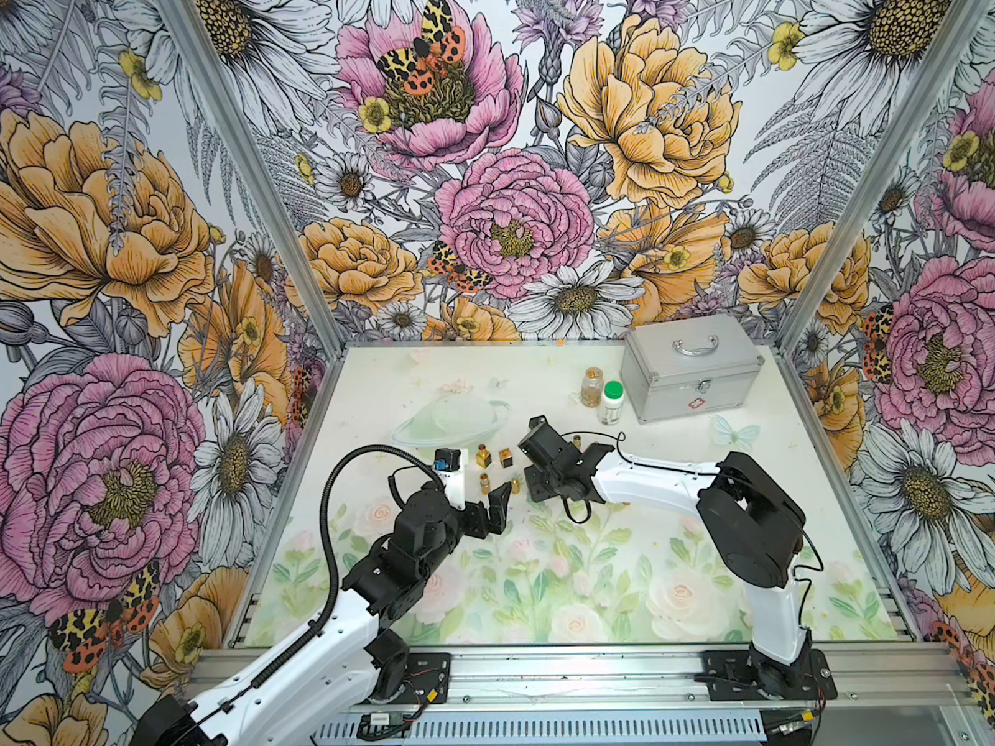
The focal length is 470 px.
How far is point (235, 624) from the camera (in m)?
0.860
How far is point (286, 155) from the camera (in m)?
0.901
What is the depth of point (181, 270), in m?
0.739
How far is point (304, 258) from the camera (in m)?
1.066
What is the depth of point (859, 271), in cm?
100.2
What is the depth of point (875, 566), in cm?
91.1
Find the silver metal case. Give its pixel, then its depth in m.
(675, 368), 0.993 m
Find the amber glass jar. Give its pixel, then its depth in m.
(592, 387), 1.081 m
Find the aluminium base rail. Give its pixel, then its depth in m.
(497, 699), 0.749 m
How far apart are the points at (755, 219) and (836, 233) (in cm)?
18.3
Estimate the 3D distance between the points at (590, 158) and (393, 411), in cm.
69.3
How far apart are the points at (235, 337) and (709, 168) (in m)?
0.957
